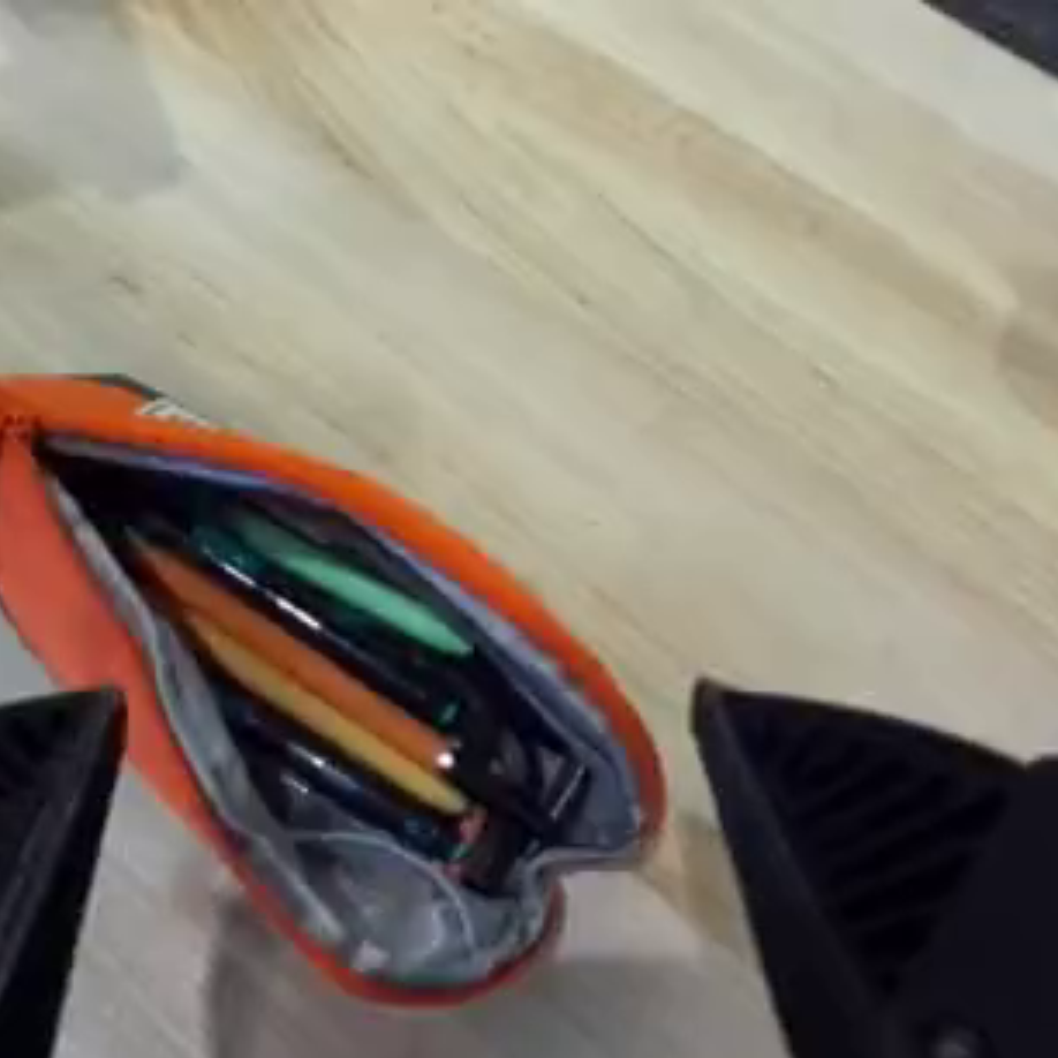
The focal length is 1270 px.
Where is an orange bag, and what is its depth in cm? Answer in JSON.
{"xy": [420, 938], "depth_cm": 31.4}
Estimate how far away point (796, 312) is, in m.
0.419
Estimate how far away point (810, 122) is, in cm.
43.9
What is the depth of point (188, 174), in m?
0.443
